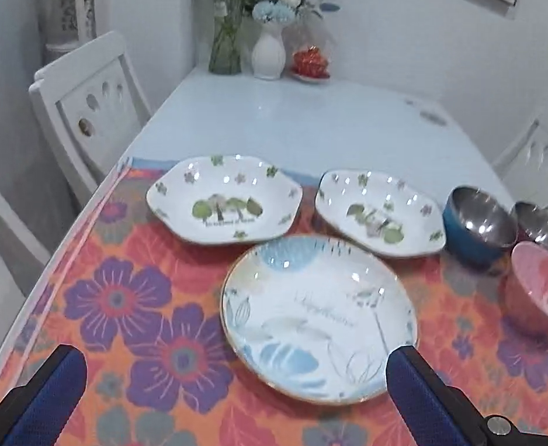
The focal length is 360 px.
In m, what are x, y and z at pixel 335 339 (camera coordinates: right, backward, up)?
(0.061, -0.334, -0.112)

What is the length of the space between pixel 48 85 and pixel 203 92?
0.420 meters

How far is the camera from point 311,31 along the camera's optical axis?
94.8 cm

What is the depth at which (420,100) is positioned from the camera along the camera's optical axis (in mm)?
1029

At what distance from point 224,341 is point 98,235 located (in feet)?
0.680

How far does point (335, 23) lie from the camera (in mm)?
925

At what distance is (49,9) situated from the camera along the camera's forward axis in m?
0.856

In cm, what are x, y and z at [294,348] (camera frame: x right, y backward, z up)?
(2.0, -32.2, -11.6)

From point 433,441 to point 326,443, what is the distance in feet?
0.733

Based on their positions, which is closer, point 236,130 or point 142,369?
point 142,369

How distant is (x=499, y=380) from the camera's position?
318 millimetres

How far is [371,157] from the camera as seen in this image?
2.162 ft

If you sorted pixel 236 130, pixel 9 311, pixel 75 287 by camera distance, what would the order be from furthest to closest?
pixel 236 130 > pixel 9 311 > pixel 75 287

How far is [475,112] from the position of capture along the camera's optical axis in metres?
1.046

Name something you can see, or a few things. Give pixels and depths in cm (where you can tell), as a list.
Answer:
- flowery cloth [180,439]: 24.2 cm
- blue bowl [478,226]
- pink bowl [545,290]
- white table [297,112]: 77.8 cm
- round plate [320,320]: 35.1 cm
- dark red bowl [540,229]: 48.3 cm

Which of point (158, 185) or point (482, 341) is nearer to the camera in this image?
point (482, 341)

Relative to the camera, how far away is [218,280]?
0.377 m

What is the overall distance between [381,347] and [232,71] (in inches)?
33.43
